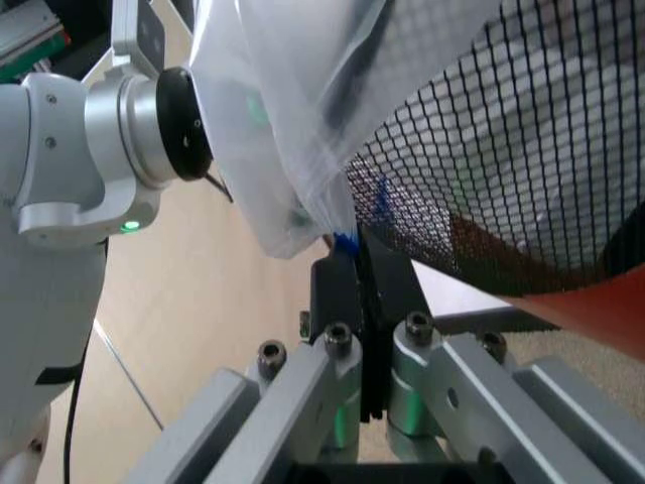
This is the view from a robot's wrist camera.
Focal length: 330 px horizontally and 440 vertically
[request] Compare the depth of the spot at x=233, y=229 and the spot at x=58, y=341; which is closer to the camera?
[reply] the spot at x=58, y=341
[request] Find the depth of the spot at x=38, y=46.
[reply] 3.28 metres
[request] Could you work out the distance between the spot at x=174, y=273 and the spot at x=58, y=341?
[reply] 1.85 metres
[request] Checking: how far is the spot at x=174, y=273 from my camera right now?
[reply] 2.05 metres
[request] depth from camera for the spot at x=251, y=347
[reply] 2.15 metres
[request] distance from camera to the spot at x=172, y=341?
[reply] 2.04 metres
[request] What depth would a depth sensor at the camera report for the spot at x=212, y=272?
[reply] 2.11 metres
